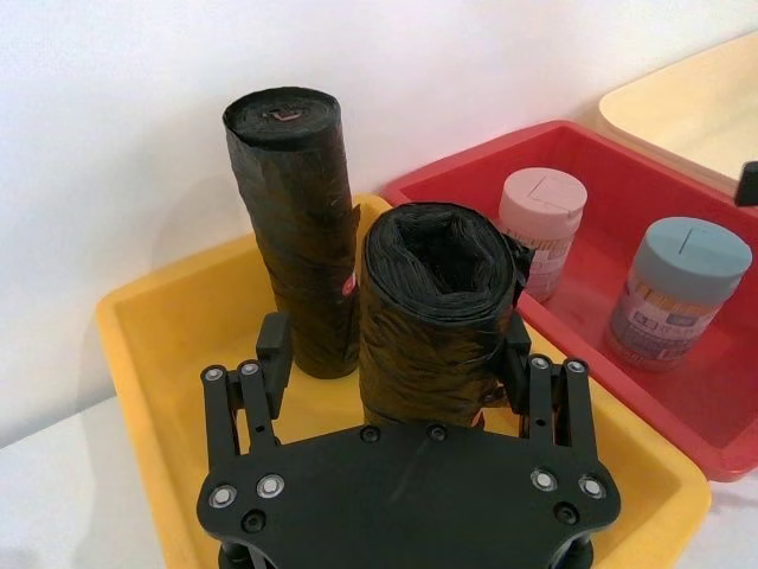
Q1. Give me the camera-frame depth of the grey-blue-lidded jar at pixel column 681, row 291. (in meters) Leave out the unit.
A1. 0.242

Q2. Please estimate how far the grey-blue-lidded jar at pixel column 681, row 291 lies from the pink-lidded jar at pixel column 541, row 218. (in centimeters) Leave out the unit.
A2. 8.3

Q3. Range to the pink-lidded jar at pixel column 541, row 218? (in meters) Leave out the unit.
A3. 0.280

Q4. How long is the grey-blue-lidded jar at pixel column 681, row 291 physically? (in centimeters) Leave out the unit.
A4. 9.1

